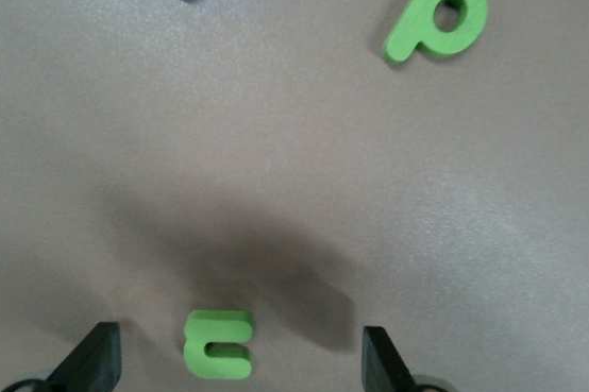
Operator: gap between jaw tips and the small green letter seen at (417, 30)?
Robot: About 132 millimetres.
